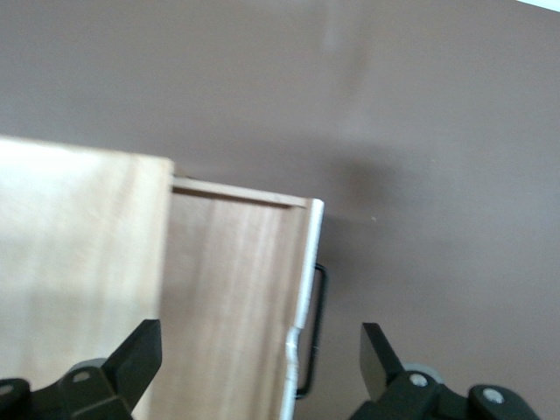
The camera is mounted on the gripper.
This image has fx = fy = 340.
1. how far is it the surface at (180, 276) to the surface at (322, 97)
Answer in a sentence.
That's roughly 35.8cm.
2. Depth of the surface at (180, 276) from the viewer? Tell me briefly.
Roughly 40.4cm from the viewpoint.
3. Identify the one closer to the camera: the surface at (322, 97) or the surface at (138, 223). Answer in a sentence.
The surface at (138, 223) sits closer.
